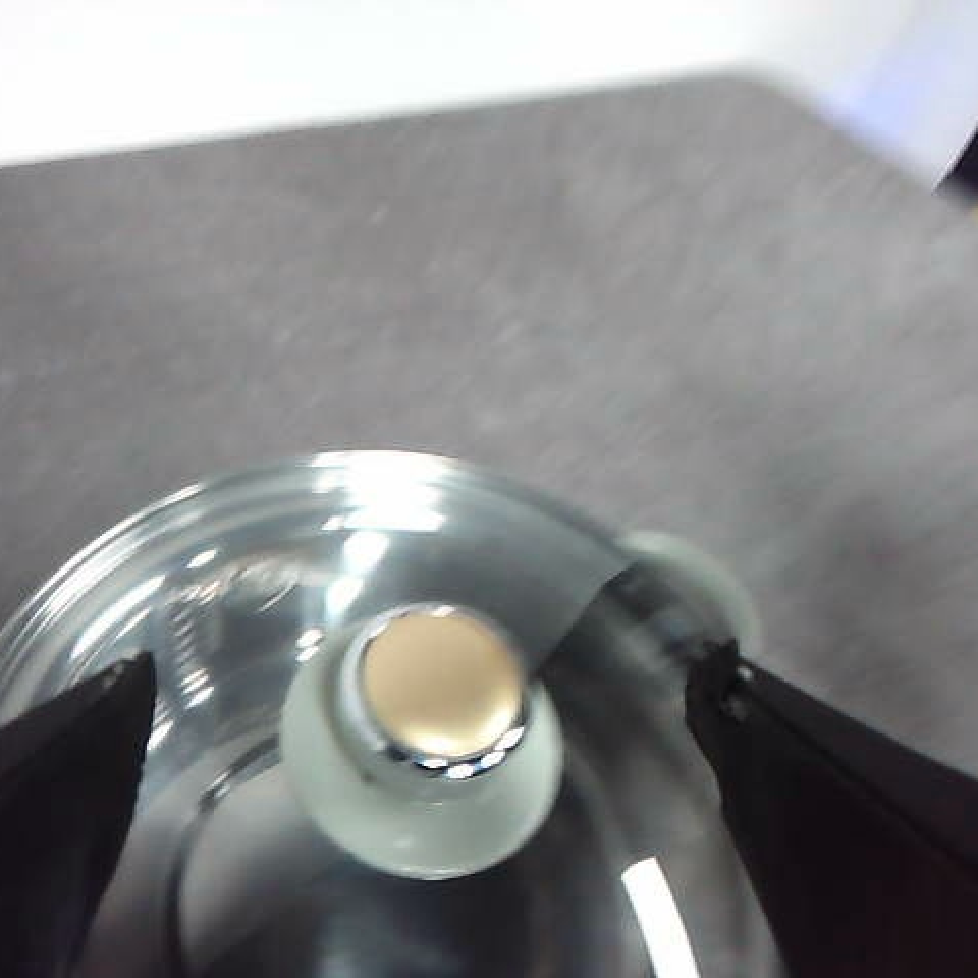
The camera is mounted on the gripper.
alignment offset from the gripper axis to the knob @ <420, 744>: left by 1 mm / down by 55 mm
end effector to the knob @ <420, 744> axial: 60 mm
